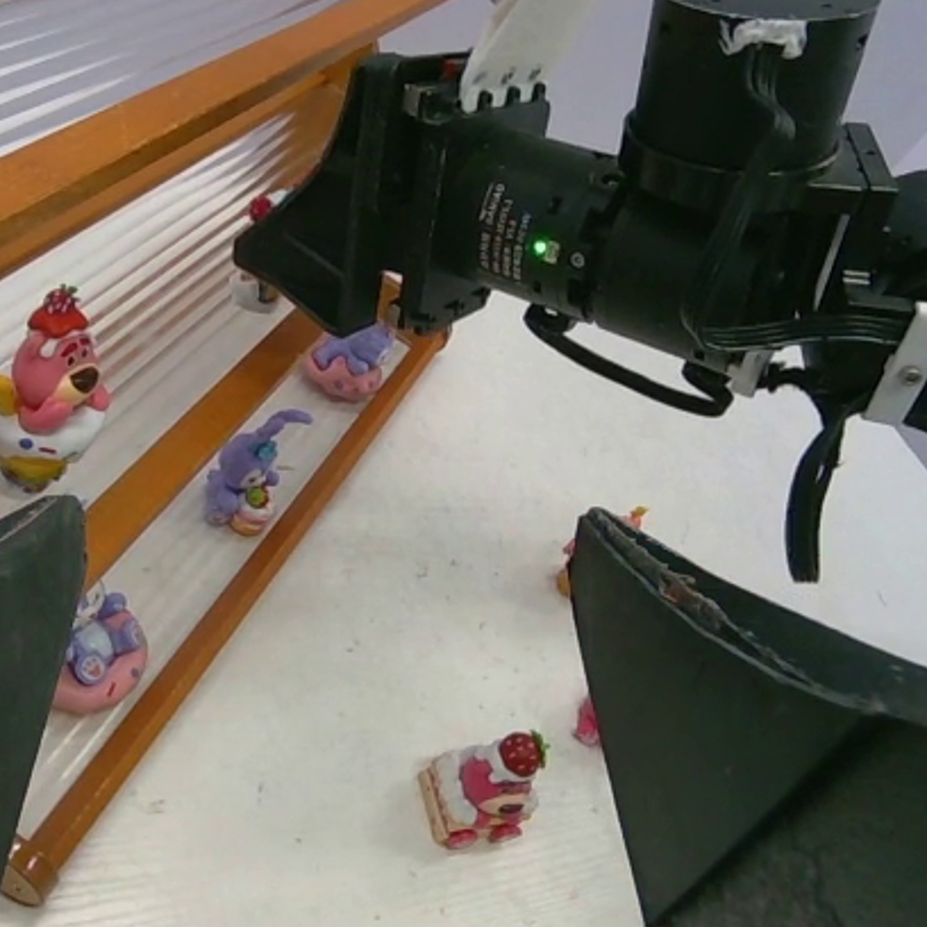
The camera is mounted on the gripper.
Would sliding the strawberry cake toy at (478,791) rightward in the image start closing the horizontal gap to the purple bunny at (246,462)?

No.

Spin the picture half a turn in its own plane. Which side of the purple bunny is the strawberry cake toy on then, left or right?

Left.

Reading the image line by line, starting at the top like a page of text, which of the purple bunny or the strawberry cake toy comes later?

The strawberry cake toy.

